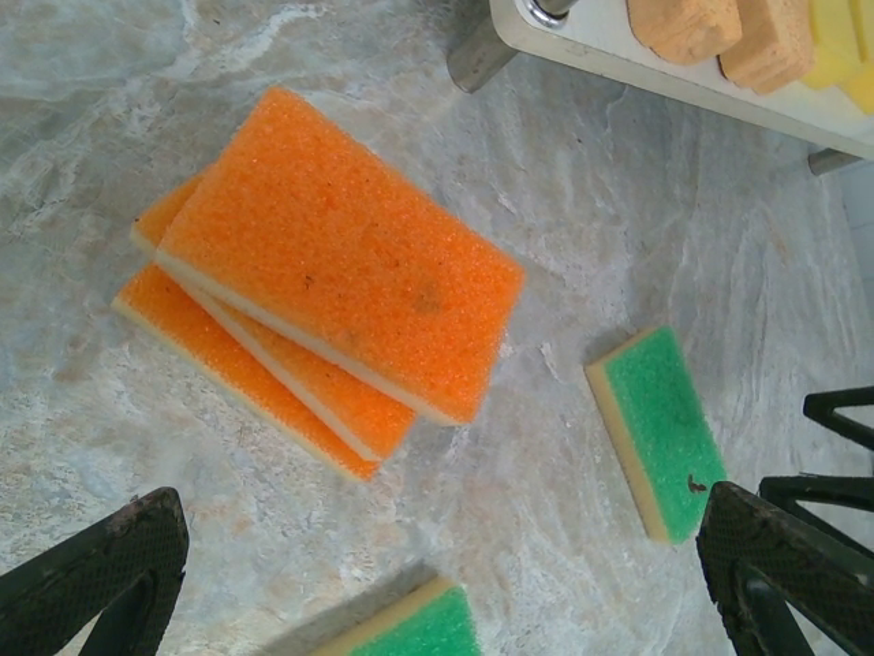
Give the horizontal offset in the image from the fingertips to the green sponge located at <642, 381>. Answer: 0.122 metres right
Along the direction of approach, how far does the green sponge located at <642, 381> lie ahead of the tips? Answer: roughly 0.200 metres
How do I reposition the tool tip sideways and up or down so it's aimed at the green underside located at <439, 629>? Answer: 0.000 metres left; 0.136 metres down
